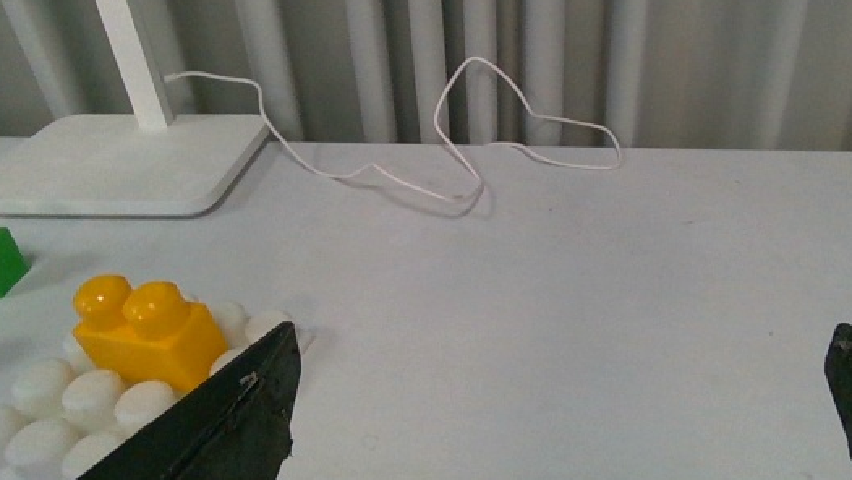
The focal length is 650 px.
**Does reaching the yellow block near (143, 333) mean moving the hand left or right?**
left

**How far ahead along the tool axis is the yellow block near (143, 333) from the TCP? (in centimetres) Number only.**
15.6

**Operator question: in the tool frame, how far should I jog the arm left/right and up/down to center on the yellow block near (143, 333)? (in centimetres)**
left by 17.8; down by 14.2

